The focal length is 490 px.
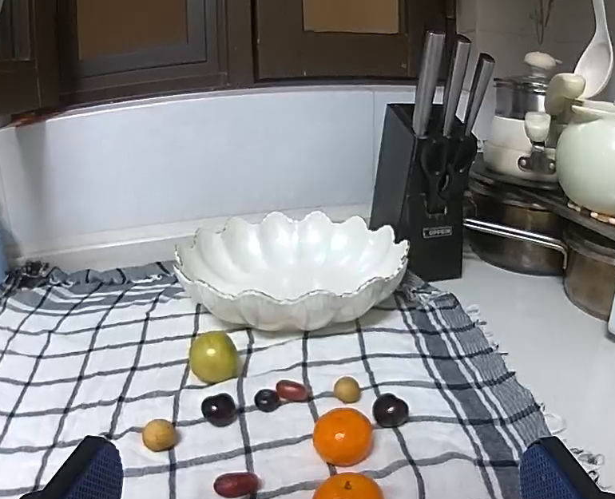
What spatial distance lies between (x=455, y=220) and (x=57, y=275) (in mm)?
575

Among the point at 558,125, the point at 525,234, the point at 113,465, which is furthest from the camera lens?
the point at 525,234

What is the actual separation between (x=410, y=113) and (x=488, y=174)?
0.511 feet

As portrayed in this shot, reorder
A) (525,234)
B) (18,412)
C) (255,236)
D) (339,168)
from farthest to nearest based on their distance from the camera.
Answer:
(339,168)
(255,236)
(525,234)
(18,412)

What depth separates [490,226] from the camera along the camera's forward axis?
655 mm

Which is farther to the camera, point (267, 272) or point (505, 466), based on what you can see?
point (267, 272)

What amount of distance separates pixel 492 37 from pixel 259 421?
28.06 inches

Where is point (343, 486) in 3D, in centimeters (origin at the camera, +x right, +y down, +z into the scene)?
(2.2, 14.5, 27.8)

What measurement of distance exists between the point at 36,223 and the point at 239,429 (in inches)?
20.40

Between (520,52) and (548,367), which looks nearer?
(548,367)

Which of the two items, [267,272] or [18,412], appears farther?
[267,272]

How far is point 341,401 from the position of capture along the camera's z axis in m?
0.418

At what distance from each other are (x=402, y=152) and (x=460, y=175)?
80 millimetres

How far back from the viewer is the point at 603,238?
511 millimetres

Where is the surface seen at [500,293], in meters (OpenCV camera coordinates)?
(0.254, 0.055, 0.614)

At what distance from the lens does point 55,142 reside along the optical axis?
2.166 ft

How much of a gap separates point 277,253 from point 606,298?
1.474ft

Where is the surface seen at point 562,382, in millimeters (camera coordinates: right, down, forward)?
(250, 126, 424)

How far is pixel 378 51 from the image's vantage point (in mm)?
791

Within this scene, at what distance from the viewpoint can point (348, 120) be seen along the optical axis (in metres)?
0.754

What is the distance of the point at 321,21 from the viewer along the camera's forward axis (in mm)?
765

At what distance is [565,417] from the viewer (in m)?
0.373

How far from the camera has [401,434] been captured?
373 millimetres
